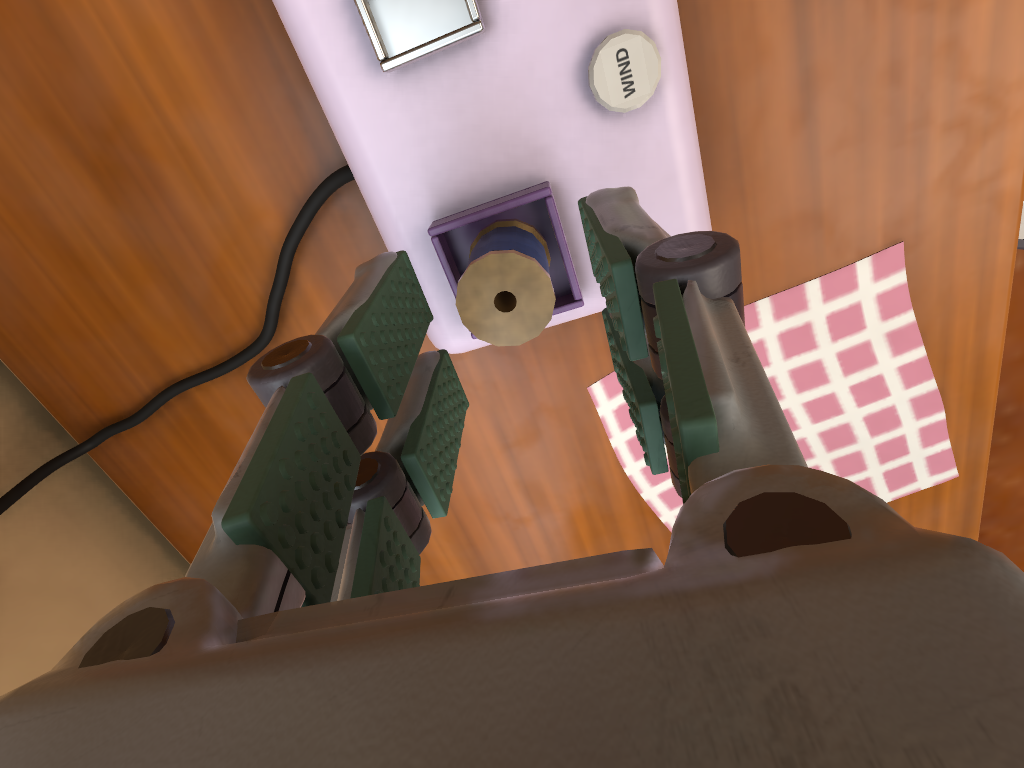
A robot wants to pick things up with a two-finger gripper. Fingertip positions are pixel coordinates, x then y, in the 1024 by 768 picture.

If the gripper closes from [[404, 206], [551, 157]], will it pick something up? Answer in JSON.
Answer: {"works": false, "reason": "slips"}

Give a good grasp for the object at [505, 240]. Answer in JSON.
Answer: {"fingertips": [[435, 261], [579, 278]]}

